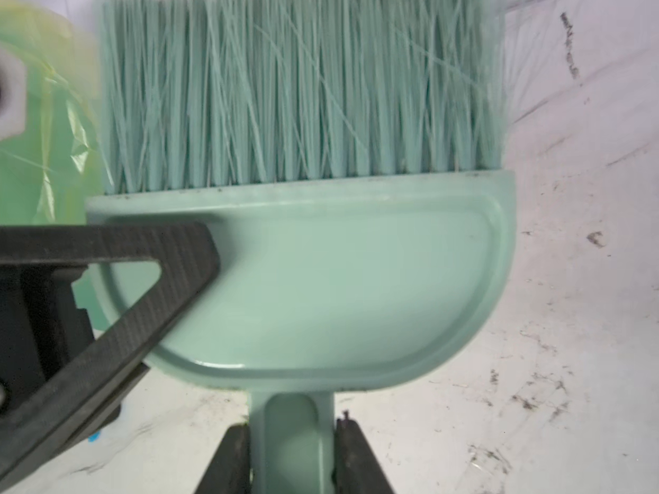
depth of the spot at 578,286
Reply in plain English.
It's roughly 24.7 centimetres from the lens.
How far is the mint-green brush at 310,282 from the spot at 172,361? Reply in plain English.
That's roughly 4.3 centimetres.
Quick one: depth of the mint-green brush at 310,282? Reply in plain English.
Close to 9.6 centimetres.
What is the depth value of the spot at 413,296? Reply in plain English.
Maybe 9.7 centimetres.
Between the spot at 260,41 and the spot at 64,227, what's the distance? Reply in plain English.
7.2 centimetres
